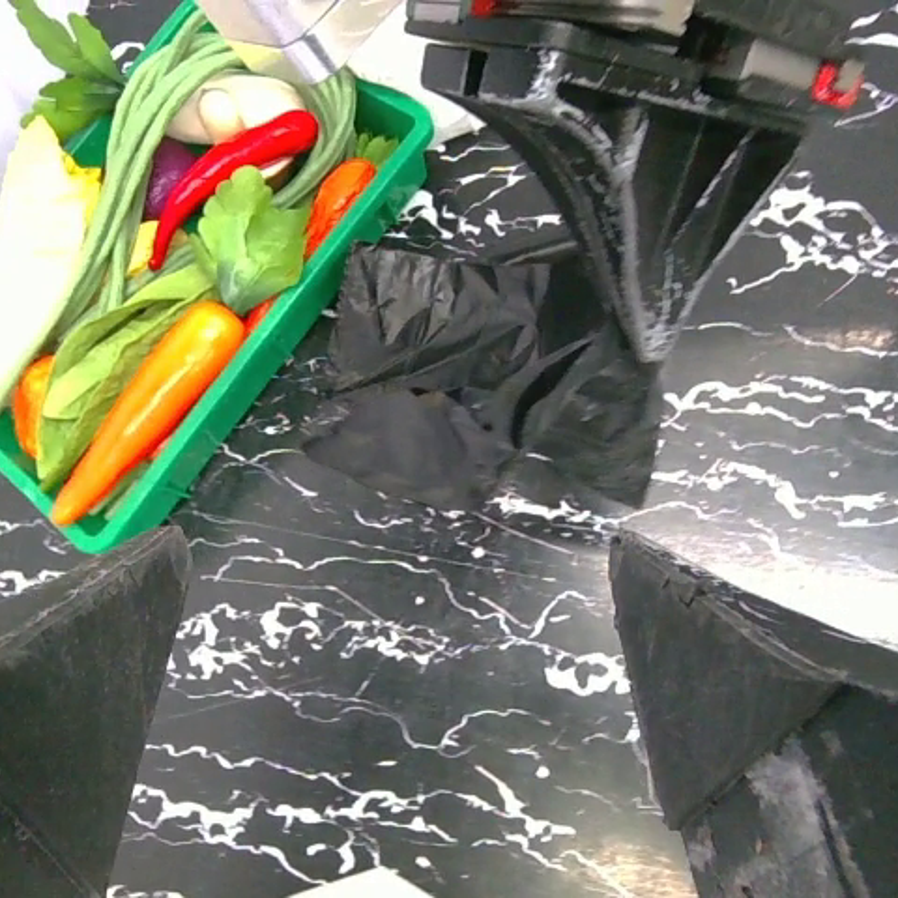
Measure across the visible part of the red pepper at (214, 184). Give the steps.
Real span ≈ 13.8 cm
Edge pixels: (155, 232), (306, 112)
Apparent span = √((306 − 155)² + (232 − 112)²) = 193 px
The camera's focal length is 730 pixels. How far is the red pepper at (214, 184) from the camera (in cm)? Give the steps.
Depth = focal length × real span ÷ apparent span = 730 × 13.8 ÷ 193 = 52.2 cm
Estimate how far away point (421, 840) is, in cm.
43.9
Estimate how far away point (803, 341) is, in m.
0.456
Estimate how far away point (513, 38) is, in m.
0.156
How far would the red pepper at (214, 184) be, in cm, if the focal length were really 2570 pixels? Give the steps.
Depth = focal length × real span ÷ apparent span = 2570 × 13.8 ÷ 193 = 183.8 cm
